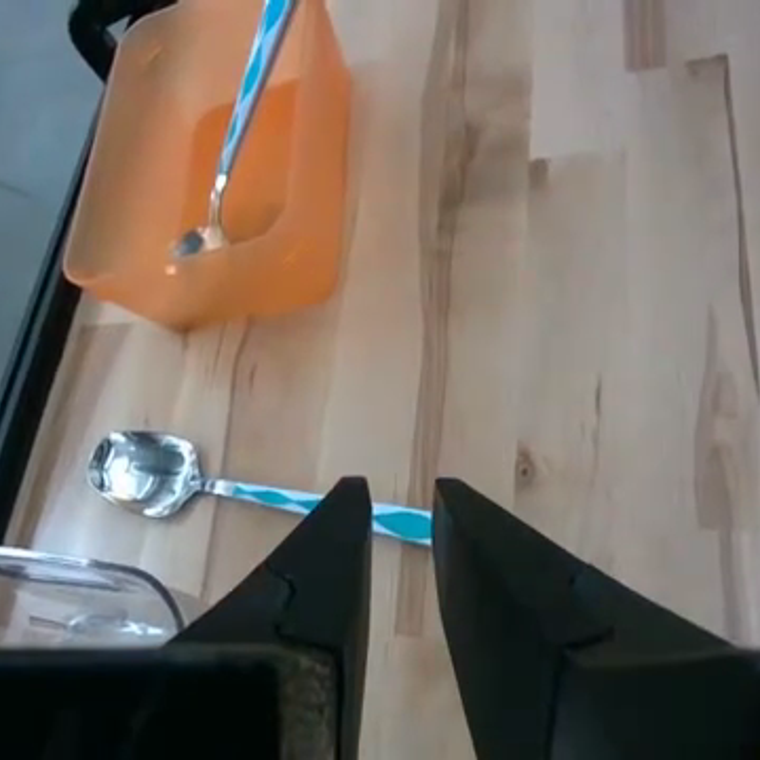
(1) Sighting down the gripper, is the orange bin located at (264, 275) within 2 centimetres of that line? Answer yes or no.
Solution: No.
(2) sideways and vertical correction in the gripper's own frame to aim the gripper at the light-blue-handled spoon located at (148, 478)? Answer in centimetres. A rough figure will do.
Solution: 10 centimetres to the left, 10 centimetres down.
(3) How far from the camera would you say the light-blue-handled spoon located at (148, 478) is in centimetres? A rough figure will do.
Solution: 32 centimetres.
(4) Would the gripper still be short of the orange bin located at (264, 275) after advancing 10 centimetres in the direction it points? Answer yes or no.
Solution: Yes.
